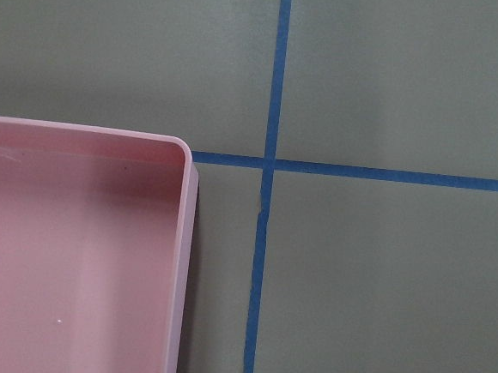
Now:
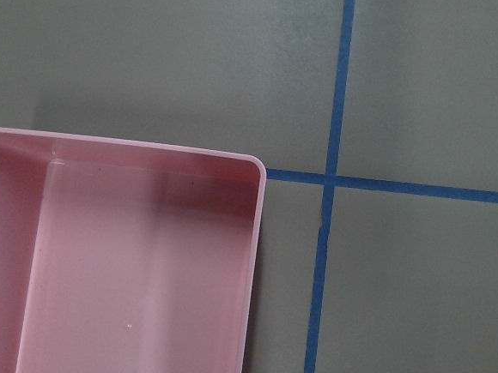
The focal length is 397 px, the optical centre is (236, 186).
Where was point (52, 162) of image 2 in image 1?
out of view
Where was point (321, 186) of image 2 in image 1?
[260, 170]
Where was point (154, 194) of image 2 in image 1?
[83, 180]
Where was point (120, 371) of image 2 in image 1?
[50, 369]
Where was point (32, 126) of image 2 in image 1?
out of view
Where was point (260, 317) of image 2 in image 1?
[198, 307]
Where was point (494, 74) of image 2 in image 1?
[432, 54]
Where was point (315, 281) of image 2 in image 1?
[254, 268]
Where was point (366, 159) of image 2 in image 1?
[305, 141]
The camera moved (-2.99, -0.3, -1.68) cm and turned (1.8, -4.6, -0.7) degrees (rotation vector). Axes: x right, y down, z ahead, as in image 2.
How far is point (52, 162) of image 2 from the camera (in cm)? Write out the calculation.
In image 1: out of view, so can't triangulate
Depth by eye: about 41.1 cm
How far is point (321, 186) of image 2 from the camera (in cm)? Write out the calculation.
In image 1: (260, 170)
Lens distortion: small
Without the rotation = (260, 170) rotated by (-1.8, 4.6, 0.7) degrees = (292, 183)
Disparity in x = 292 - 321 = -29 px
Pixels from centre = 292 - 236 = 56 px
Depth = (focal length * move right - pixels from centre * move ahead) / disparity = (397 * (-2.99) - 56 * (-1.68)) / (-29) = (-1187.03 - (-94.08)) / (-29) = -1092.95 / (-29) = 37.7 cm
